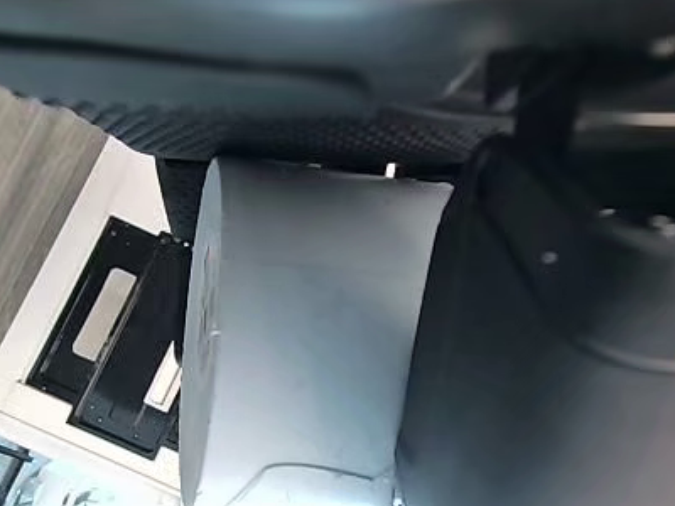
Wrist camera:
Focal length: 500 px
what depth is the spot at (x=270, y=117) at
Answer in centimetres.
=> 6.7 cm
Which one is closer up, the spot at (x=412, y=272) or the spot at (x=579, y=122)?
=> the spot at (x=579, y=122)
Which is more close to camera, the spot at (x=326, y=289) or the spot at (x=500, y=81)?
=> the spot at (x=500, y=81)
Say how far the spot at (x=270, y=117) is from the spot at (x=412, y=272). Answer in centimetres.
=> 3.0 cm
In terms of distance from the camera, does the spot at (x=75, y=16) exceed the spot at (x=157, y=483)? Answer yes or no.
=> no
What distance is there between the spot at (x=75, y=16) and the spot at (x=500, y=81) in centimetres?
=> 4.0 cm
